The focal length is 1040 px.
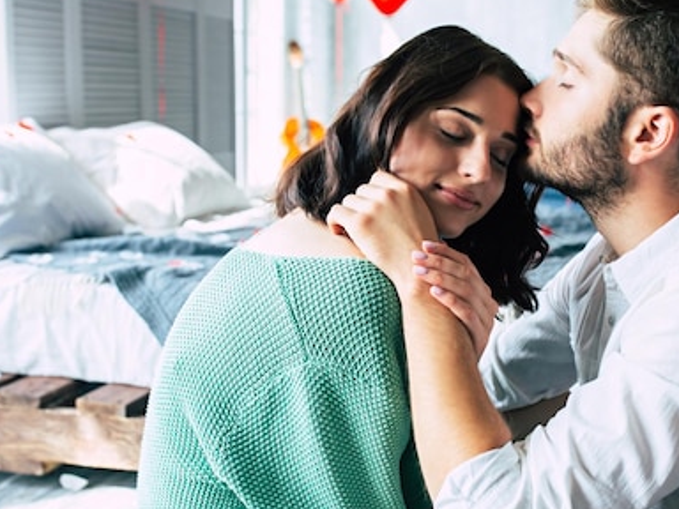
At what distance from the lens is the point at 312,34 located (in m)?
7.02

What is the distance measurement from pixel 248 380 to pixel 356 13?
21.3 feet

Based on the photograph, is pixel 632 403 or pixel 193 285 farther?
pixel 193 285

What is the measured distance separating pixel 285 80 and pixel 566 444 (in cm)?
571

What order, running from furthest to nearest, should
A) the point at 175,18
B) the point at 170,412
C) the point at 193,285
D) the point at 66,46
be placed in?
the point at 175,18 > the point at 66,46 > the point at 193,285 > the point at 170,412

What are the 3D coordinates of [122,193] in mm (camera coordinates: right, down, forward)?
(-681, -192, 3336)

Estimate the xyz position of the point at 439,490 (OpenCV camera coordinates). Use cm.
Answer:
(10, 24, 103)

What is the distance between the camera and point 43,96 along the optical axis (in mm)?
3632

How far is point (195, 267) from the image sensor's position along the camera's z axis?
2467 millimetres

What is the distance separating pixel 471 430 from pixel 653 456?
176 mm

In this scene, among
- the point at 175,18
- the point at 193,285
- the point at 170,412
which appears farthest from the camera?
the point at 175,18

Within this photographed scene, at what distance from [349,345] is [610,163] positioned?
39 centimetres

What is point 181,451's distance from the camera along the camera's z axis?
120cm

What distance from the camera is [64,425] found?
91.3 inches

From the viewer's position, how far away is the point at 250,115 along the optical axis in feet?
19.9

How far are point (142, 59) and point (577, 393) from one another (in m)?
3.46

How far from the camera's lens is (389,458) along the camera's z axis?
1.11 metres

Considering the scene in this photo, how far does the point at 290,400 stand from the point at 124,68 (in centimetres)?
323

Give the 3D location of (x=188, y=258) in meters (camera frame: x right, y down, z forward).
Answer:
(-0.38, 0.01, 2.64)

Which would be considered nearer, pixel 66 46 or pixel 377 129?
pixel 377 129

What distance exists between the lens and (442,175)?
1291 mm

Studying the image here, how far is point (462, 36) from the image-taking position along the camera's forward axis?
1288 millimetres
